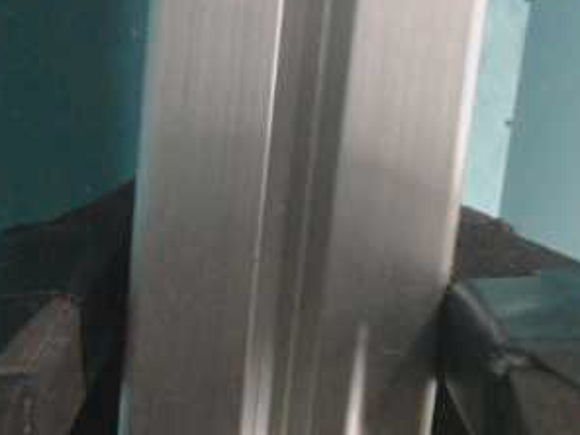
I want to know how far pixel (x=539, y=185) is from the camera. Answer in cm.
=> 18.5 cm.
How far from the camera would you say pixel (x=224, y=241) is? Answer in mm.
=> 108 mm.
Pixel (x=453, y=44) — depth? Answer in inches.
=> 4.1 in.
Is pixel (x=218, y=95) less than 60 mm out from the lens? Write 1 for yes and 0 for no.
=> 0
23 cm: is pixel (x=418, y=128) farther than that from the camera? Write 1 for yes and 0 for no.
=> 0
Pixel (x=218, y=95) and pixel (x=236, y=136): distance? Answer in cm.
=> 0.4 cm.
